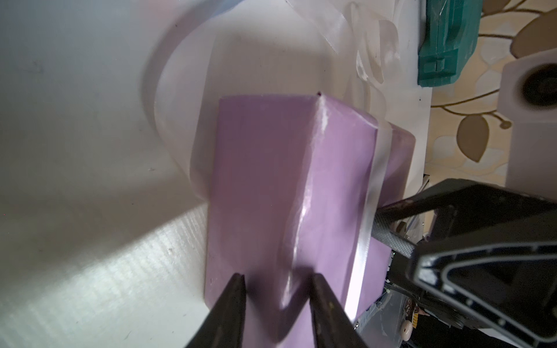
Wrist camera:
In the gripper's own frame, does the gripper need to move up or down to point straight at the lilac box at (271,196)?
up
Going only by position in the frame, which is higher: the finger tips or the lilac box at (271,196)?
the lilac box at (271,196)
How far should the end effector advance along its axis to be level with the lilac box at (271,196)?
11 mm
